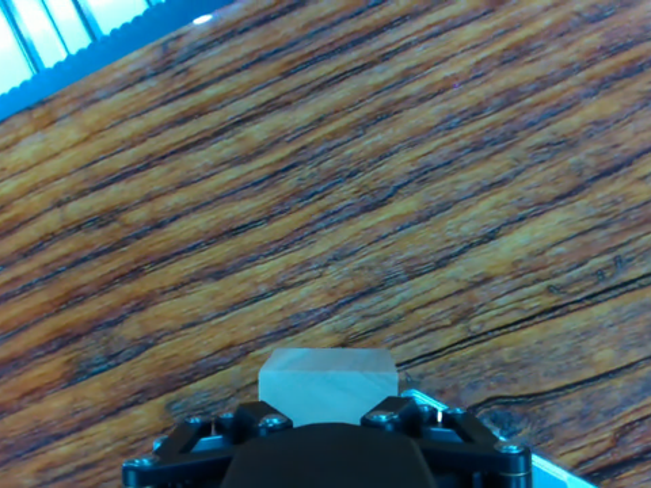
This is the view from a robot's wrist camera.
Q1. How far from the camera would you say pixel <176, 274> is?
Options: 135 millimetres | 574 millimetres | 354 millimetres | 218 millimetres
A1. 354 millimetres

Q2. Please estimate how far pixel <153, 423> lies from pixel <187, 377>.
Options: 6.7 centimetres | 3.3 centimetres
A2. 3.3 centimetres

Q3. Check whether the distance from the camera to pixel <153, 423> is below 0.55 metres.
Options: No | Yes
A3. Yes

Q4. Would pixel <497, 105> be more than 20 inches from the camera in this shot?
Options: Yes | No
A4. No

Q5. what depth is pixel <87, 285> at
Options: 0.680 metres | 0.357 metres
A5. 0.357 metres

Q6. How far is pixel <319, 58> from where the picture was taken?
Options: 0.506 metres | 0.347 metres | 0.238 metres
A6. 0.347 metres

